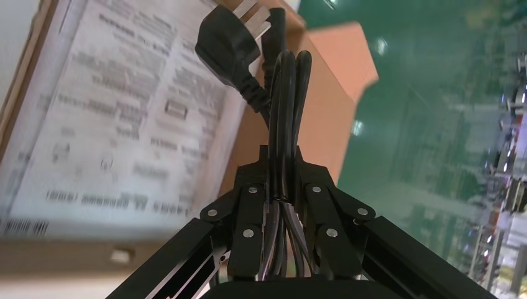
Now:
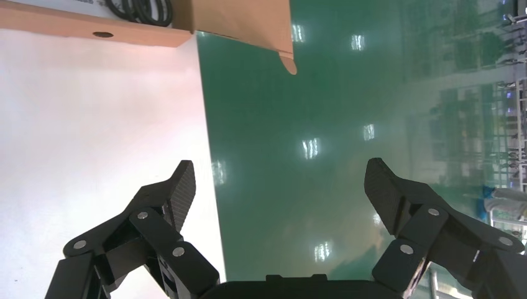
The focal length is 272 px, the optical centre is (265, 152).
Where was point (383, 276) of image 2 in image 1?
on the gripper
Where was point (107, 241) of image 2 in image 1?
on the gripper
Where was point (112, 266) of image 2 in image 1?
on the gripper
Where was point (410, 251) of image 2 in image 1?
on the gripper
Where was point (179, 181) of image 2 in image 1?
on the gripper
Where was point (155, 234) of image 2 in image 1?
on the gripper
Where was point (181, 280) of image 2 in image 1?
on the gripper
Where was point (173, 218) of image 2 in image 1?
on the gripper
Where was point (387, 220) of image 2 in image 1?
on the gripper
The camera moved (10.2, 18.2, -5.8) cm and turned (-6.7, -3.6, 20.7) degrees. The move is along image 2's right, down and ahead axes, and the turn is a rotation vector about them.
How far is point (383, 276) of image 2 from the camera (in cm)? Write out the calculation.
In image 1: it moves with the camera, so can't triangulate
Estimated depth ≈ 7.1 cm
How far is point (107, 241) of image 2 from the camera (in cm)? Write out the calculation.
In image 1: it moves with the camera, so can't triangulate
Estimated depth ≈ 9.0 cm
